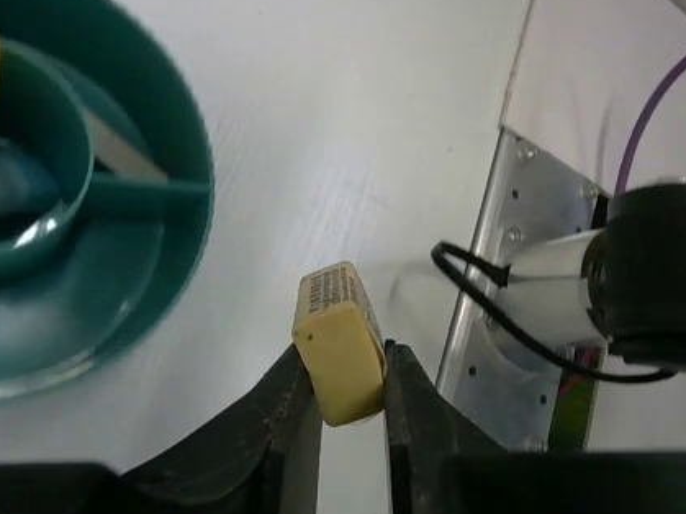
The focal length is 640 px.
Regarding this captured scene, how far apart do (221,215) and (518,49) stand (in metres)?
0.249

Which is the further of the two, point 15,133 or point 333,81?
point 333,81

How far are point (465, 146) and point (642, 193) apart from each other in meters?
0.147

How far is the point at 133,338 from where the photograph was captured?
222 millimetres

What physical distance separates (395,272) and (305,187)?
7.2 cm

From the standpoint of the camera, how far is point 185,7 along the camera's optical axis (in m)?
0.341

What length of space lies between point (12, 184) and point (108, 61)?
0.224 ft

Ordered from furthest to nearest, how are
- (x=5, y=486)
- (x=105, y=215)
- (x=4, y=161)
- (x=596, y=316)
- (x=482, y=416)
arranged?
(x=482, y=416)
(x=596, y=316)
(x=105, y=215)
(x=4, y=161)
(x=5, y=486)

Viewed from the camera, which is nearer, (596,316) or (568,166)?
(596,316)

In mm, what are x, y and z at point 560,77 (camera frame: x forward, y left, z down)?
(454, -157, -129)

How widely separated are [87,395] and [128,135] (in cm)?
11.7

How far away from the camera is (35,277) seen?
26.7cm

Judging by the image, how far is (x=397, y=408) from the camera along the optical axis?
102mm

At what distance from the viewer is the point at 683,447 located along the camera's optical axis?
1.524 ft

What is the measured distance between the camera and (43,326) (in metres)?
0.269

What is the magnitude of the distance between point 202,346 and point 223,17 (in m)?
0.175

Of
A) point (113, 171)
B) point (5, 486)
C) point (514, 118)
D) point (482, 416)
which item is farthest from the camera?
point (514, 118)

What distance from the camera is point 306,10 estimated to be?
374mm

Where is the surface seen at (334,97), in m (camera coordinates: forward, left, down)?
(0.373, 0.004, -0.092)

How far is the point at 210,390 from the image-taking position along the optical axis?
0.317 metres

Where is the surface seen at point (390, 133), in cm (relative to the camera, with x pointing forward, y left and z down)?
(38.8, -2.9, -7.4)

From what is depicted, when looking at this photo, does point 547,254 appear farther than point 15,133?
Yes

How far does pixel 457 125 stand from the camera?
0.412m
